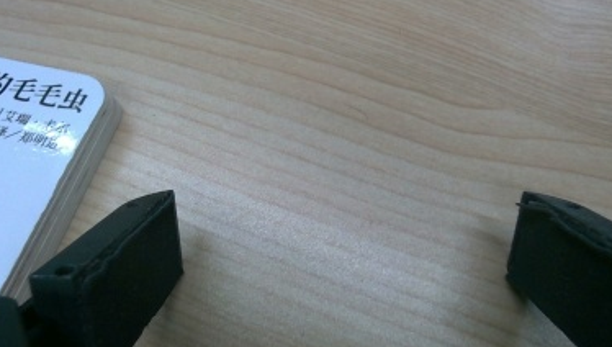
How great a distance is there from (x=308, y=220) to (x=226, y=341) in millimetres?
38

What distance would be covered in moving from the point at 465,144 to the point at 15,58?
15.8 centimetres

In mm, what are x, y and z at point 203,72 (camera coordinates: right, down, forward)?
(-35, -35, 125)

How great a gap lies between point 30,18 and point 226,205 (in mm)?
111

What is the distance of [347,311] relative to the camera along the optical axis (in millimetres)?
92

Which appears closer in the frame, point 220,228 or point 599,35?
point 220,228

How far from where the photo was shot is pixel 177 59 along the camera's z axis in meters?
0.13

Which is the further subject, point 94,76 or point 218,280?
point 94,76

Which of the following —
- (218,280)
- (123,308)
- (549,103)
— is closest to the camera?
(123,308)

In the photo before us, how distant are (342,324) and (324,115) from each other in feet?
0.21

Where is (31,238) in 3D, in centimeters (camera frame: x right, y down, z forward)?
(-7.0, 1.7, 9.1)

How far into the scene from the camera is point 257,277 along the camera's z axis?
0.315 feet

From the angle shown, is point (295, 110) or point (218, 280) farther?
point (295, 110)

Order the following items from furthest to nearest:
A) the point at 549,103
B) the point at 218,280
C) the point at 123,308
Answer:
the point at 549,103 → the point at 218,280 → the point at 123,308

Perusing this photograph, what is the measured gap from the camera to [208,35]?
0.431 feet

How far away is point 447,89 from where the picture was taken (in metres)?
0.12

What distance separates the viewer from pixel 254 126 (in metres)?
0.12

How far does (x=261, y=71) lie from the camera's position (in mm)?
124

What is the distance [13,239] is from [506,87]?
152mm

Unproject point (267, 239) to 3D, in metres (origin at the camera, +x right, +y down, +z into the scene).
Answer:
(-0.011, 0.019, 0.100)

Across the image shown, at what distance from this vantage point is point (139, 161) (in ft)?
0.36

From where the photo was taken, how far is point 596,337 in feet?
0.20

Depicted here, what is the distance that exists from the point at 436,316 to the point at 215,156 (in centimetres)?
7.8
